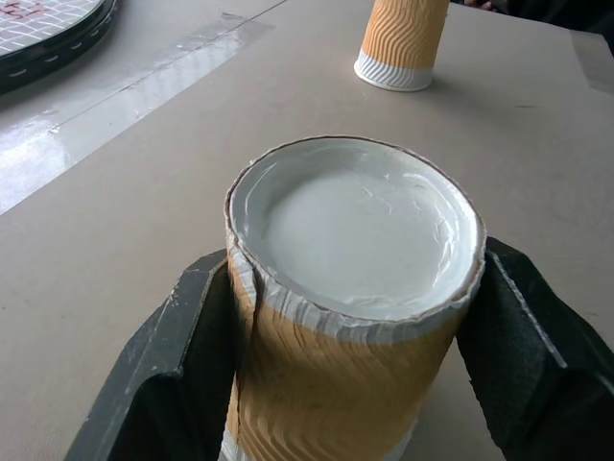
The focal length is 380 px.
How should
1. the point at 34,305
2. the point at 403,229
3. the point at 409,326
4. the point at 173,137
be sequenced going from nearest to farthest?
the point at 409,326 → the point at 403,229 → the point at 34,305 → the point at 173,137

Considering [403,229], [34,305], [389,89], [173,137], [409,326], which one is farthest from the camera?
[389,89]

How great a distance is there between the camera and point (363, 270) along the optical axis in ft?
0.248

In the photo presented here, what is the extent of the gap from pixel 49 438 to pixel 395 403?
0.341 feet

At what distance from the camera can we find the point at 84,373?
127 mm

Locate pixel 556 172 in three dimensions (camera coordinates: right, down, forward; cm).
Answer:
(16.9, -4.0, 25.2)

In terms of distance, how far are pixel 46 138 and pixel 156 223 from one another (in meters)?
0.104

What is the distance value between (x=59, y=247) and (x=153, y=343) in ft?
0.439

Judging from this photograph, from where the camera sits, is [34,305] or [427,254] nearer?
[427,254]

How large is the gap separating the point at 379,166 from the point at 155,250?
115 mm

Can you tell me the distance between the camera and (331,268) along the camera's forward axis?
0.075 metres

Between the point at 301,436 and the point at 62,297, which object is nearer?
the point at 301,436

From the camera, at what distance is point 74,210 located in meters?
0.182

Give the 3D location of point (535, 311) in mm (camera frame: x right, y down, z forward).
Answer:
(39, 14, 64)

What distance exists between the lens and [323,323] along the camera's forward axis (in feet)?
0.206

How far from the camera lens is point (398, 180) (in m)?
0.097

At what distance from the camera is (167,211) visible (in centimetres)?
18.8

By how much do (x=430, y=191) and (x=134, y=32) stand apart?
14.11 inches

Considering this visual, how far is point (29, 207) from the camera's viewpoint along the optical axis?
181 millimetres

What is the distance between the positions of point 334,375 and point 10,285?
0.148 metres

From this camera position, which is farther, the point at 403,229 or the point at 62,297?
the point at 62,297

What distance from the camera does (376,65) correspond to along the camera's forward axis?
306mm

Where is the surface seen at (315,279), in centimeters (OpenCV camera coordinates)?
(0.2, 0.9, 7.2)
